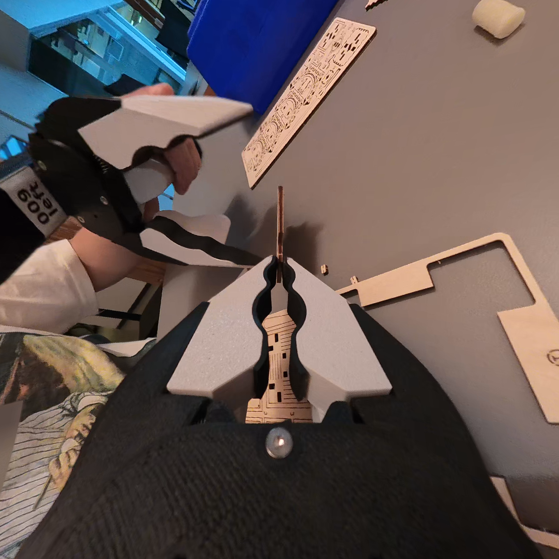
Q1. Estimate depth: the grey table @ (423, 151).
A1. 12.6cm

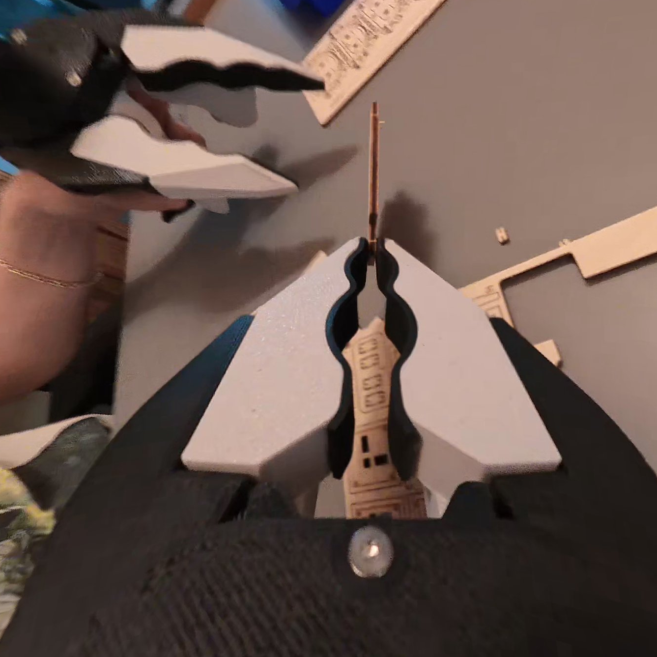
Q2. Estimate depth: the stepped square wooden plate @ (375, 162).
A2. 13.9cm

